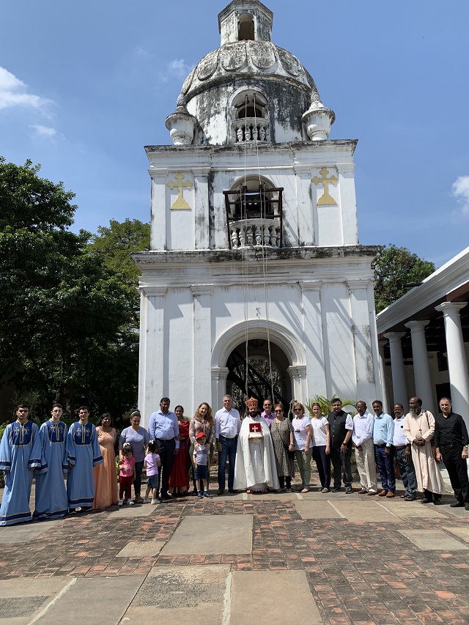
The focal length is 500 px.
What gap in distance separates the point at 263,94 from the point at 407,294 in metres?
7.29

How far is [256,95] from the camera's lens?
48.5 ft

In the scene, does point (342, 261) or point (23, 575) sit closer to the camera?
point (23, 575)

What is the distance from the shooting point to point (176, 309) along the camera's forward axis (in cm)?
1261

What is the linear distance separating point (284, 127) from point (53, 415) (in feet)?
34.8

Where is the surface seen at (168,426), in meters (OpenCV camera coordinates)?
(-1.15, 1.97, 8.66)

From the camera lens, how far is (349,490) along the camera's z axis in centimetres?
896

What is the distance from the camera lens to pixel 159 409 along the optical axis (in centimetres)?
1191

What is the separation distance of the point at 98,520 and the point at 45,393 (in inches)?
472

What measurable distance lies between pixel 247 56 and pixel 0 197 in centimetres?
863

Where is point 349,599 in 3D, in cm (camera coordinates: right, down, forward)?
(91, 227, 396)

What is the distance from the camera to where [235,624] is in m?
3.60

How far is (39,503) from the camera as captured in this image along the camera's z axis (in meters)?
7.61

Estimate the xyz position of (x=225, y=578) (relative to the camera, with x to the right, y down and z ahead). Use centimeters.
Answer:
(-8, 239, 452)

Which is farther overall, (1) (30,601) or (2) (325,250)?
(2) (325,250)

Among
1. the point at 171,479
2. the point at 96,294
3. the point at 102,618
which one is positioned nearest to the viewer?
the point at 102,618

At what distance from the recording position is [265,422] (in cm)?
936

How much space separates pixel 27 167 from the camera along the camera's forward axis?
1617 centimetres

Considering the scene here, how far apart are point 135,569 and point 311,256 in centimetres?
918

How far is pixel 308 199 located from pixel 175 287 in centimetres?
427

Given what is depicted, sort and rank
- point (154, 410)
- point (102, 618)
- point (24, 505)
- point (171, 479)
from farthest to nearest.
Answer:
point (154, 410) → point (171, 479) → point (24, 505) → point (102, 618)

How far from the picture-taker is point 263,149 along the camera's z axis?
45.0 ft

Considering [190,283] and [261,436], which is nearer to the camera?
[261,436]
